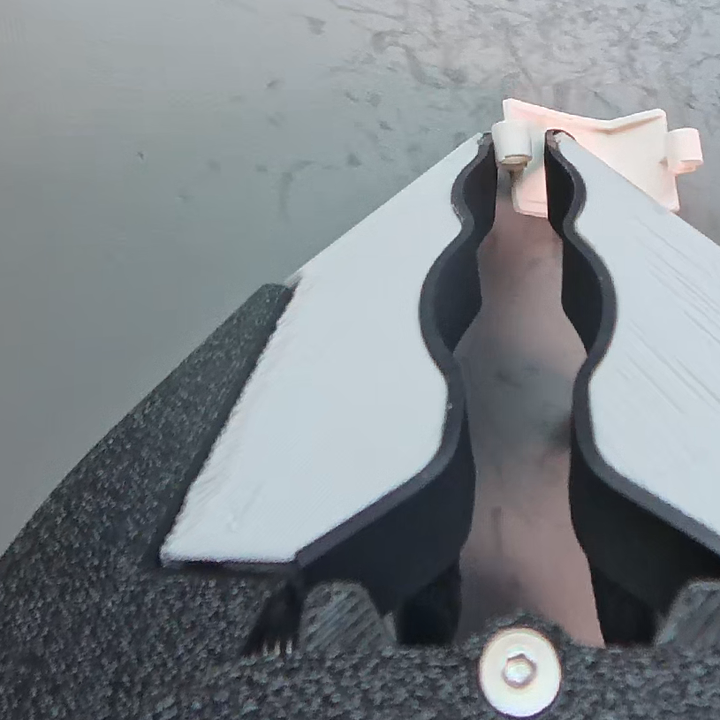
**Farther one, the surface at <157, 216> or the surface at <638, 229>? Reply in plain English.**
Farther: the surface at <157, 216>

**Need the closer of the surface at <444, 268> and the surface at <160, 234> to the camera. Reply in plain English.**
Closer: the surface at <444, 268>

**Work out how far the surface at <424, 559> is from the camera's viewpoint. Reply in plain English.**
Its depth is about 7.9 cm.

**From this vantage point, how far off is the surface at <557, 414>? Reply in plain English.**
14.8 cm, roughly.

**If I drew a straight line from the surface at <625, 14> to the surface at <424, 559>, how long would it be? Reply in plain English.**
About 13.9 cm, straight-line.

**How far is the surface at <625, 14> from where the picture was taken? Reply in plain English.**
15.3 cm from the camera.

